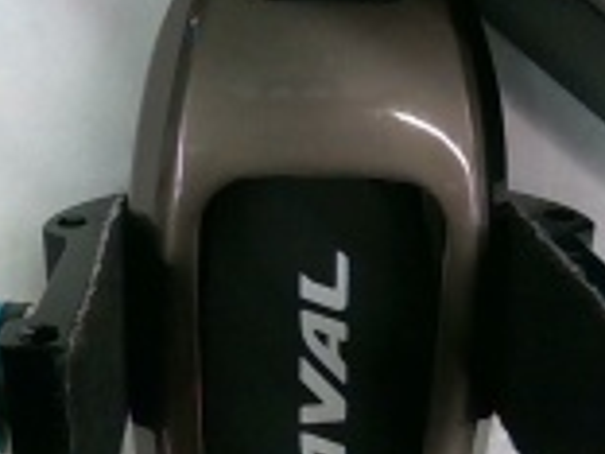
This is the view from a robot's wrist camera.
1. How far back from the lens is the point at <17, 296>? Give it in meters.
around 0.106 meters
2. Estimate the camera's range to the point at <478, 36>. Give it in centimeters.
around 8.1 centimeters
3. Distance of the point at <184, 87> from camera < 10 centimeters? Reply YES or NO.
YES
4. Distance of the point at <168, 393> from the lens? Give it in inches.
around 3.2 inches
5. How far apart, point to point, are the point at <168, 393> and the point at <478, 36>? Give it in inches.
around 1.8 inches
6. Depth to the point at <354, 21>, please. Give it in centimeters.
around 7.8 centimeters
